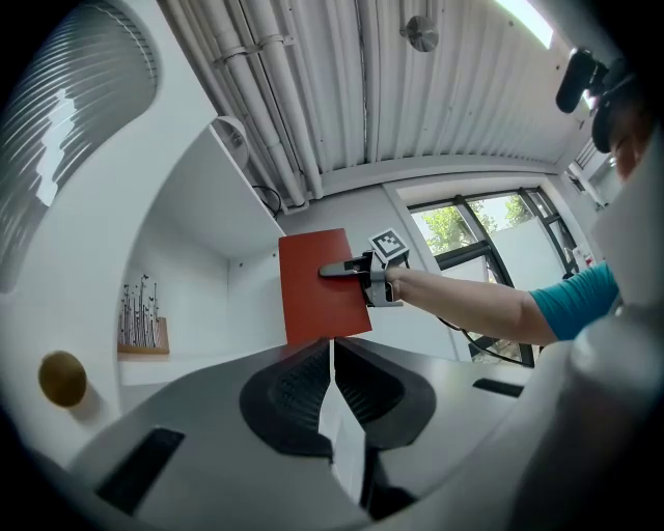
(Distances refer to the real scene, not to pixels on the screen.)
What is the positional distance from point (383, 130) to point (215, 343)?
1725 millimetres

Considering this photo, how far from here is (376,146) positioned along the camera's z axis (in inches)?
46.77

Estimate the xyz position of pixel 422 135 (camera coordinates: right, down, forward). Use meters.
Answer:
(0.866, -1.221, 1.108)

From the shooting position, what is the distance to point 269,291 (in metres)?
0.45

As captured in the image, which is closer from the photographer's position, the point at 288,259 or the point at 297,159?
the point at 288,259

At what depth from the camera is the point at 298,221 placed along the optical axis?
1.34 metres

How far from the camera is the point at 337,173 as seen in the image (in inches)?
52.27

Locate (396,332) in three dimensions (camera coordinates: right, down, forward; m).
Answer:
(0.410, 0.430, 0.892)

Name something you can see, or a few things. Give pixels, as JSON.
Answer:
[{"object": "round knob", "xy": [62, 376]}]

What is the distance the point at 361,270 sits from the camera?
1.035ft

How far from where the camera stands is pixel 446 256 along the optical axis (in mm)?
1290

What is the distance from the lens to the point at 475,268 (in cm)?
131.1

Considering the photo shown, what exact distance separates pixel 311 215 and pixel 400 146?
109.2cm

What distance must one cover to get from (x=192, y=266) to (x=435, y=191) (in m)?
2.01

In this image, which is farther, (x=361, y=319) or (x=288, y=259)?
(x=288, y=259)

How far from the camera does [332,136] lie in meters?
1.07

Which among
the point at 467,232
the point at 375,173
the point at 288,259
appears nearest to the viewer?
the point at 288,259

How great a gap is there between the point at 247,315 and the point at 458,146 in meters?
2.39
